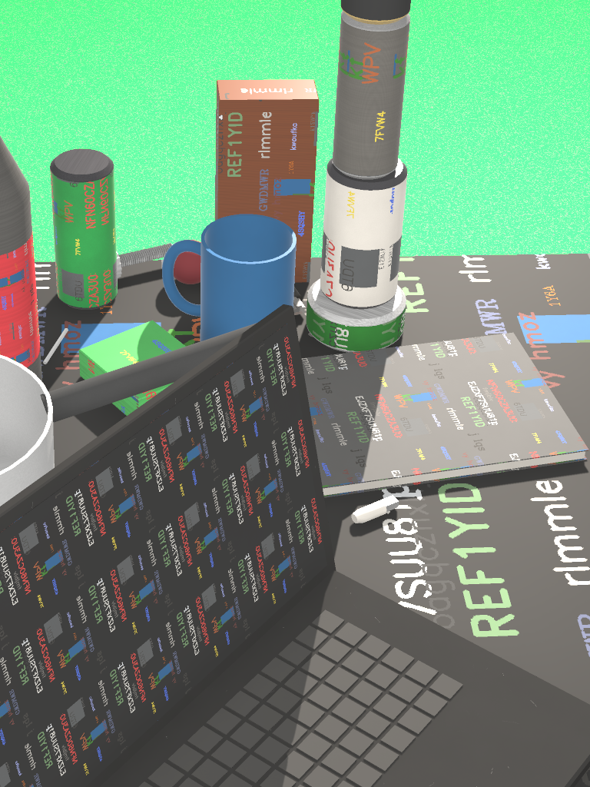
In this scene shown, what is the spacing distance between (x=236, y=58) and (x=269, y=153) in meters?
2.635

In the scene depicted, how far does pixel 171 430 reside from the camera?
0.980 meters

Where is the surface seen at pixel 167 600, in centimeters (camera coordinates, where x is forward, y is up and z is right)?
(100.8, -12.8, -7.9)

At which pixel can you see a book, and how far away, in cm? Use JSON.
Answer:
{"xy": [433, 414], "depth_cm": 130.5}

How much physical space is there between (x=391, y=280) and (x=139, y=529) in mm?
468

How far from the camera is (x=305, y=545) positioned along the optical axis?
111.7 cm

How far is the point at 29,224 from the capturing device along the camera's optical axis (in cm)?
122.6

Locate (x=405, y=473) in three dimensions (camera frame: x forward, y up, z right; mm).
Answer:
(1244, -61, 84)

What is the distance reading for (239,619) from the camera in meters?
1.072

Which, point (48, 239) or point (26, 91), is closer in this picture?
point (48, 239)

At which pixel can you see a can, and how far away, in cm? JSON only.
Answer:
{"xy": [354, 323], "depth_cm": 136.6}

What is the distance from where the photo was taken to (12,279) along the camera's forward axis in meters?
1.229

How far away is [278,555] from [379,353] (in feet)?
1.053

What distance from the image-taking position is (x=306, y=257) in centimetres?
145.7

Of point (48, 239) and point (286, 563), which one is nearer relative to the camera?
point (286, 563)

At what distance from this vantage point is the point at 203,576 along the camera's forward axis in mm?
1033

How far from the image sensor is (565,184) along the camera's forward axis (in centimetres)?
351.9

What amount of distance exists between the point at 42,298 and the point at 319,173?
213.2cm
